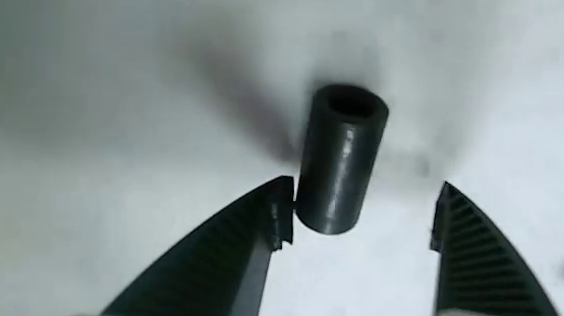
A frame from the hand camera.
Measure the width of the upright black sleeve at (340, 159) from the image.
The upright black sleeve at (340, 159): about 2.1 cm.
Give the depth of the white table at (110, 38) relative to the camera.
About 12.9 cm from the camera.
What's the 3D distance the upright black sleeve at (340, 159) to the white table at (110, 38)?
Roughly 7.3 cm.
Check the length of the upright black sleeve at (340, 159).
I'd say 4.6 cm.
